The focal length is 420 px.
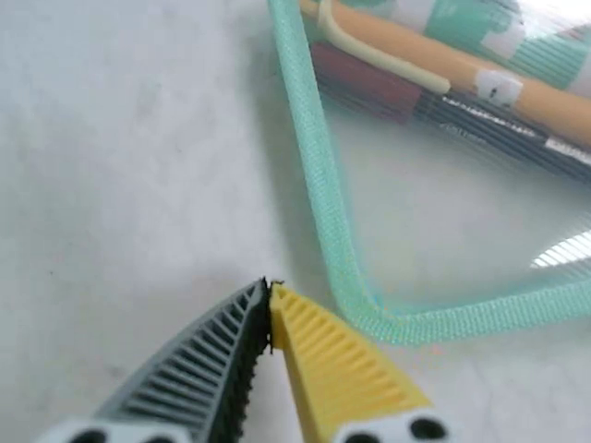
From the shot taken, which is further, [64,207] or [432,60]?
[64,207]

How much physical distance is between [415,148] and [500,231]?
0.040 metres

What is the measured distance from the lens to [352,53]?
14.4 cm

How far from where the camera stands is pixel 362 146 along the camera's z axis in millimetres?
151

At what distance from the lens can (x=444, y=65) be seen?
5.24 inches

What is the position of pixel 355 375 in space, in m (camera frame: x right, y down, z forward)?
(0.014, 0.034, 0.094)

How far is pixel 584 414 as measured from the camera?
12.9 centimetres

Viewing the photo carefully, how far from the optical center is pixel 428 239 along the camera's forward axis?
142mm

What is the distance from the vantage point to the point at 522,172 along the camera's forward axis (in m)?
0.143

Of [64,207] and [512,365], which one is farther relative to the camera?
[64,207]

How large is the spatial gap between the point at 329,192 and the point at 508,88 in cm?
6.6

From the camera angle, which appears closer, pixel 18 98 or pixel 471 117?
pixel 471 117

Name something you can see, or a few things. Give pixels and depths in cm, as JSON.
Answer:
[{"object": "orange pen", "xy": [443, 60], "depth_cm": 13.3}]

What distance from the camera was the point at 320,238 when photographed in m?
0.143

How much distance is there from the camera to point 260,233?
0.149 metres

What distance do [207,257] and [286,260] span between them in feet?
0.095

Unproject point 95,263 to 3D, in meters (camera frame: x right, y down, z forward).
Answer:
(-0.074, 0.015, 0.154)

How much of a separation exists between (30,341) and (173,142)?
3.52 inches
